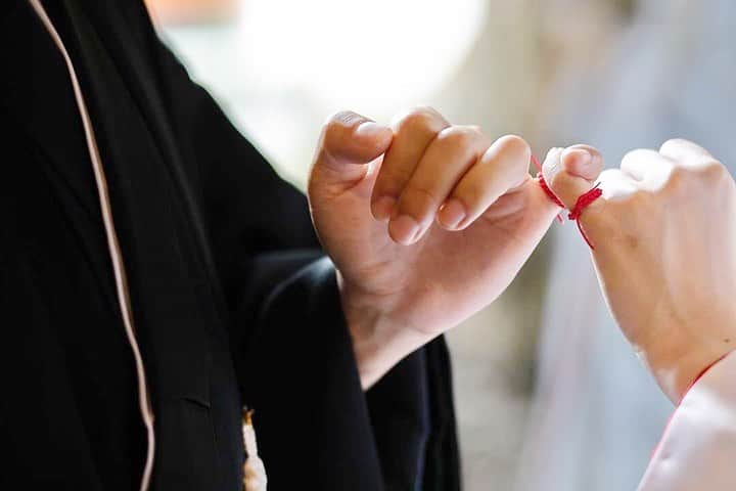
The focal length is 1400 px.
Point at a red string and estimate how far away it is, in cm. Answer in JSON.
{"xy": [579, 203], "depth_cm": 66.3}
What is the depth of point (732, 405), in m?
0.627
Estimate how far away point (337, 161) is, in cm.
66.6
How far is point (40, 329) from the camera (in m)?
0.629
